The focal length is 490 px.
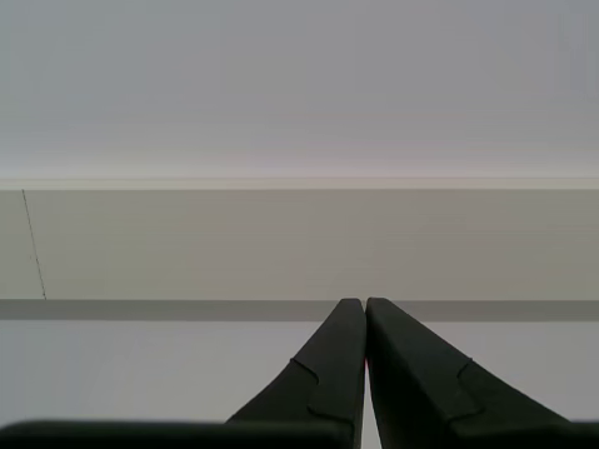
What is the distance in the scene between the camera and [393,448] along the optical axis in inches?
3.12

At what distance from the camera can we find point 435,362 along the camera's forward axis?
71 mm

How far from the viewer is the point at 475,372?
0.226 ft

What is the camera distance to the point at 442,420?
57mm

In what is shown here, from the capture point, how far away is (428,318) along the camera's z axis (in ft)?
1.618

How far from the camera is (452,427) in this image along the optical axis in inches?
2.17

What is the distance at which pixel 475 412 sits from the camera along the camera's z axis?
0.057 metres

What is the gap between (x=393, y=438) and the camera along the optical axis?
79mm
